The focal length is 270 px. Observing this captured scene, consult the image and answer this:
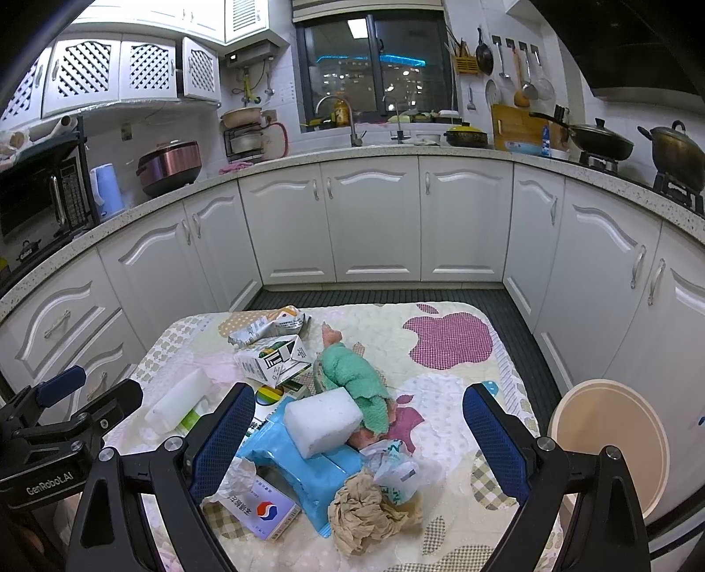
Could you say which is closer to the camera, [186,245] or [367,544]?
[367,544]

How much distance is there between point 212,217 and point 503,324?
4.614 feet

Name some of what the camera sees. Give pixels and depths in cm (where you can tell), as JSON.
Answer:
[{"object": "green cloth", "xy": [357, 374], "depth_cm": 27.4}, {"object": "foam block", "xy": [326, 422], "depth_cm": 20.1}, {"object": "small box", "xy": [264, 515], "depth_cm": 17.0}, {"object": "blue packet", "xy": [304, 471], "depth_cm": 19.0}, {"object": "round beige bin", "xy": [603, 416]}]

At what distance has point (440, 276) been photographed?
1.386m

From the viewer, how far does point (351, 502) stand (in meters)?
0.162

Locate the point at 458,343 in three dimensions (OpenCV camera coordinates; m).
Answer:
(0.141, 0.042, 0.351)

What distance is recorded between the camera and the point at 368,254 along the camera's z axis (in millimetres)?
1382

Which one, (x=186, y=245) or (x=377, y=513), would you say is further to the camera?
(x=186, y=245)

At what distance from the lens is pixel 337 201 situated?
1233 millimetres

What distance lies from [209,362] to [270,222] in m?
1.138

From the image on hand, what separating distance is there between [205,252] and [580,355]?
1.451 m

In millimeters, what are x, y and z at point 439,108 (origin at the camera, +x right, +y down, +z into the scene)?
(570, -1365, 1373)

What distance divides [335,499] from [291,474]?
4.0cm

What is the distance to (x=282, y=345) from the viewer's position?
249 millimetres

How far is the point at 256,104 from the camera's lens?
54.07 inches

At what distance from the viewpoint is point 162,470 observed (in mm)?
51

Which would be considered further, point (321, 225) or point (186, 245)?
point (321, 225)

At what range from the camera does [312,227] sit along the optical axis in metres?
1.327
